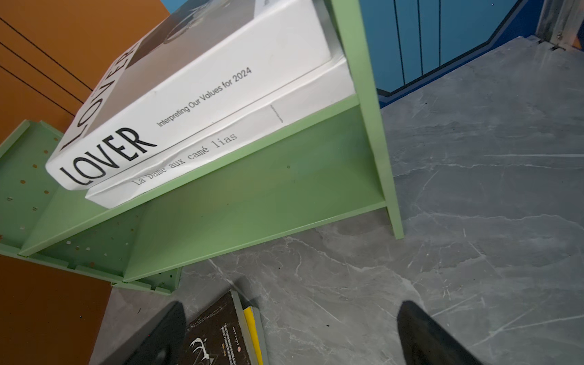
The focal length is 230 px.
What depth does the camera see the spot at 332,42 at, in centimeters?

Approximately 14 cm

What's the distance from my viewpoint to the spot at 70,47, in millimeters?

Approximately 360 mm

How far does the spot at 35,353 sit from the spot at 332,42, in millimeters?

Approximately 813 mm

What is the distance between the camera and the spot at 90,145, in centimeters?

Approximately 19 cm

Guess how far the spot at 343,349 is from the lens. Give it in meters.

Approximately 0.32 m

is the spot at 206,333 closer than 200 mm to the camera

No

